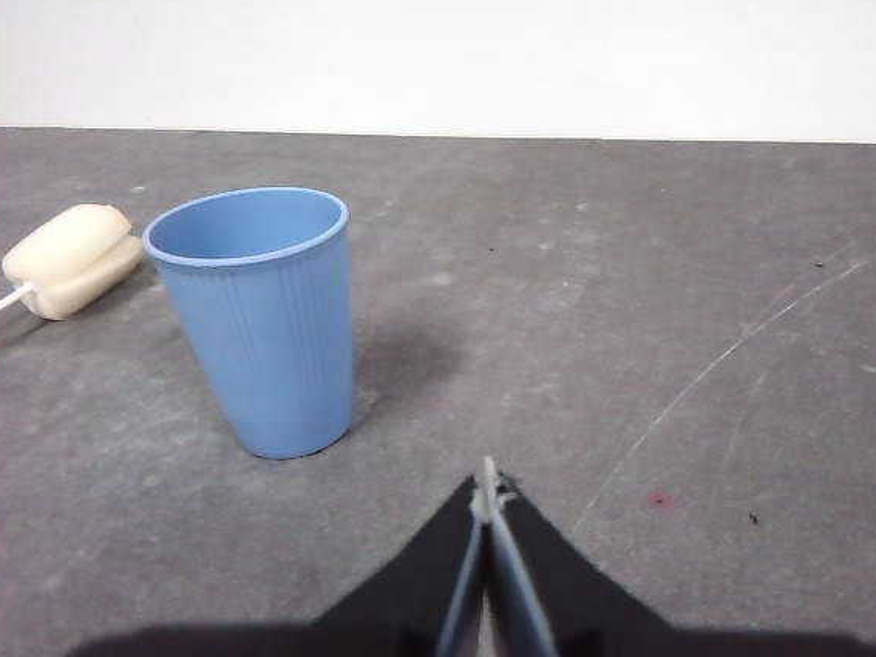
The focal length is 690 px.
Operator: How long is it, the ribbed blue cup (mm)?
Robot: ~120 millimeters
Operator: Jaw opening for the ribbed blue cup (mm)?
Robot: ~65 millimeters
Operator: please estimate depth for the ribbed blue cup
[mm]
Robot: ~247 millimeters
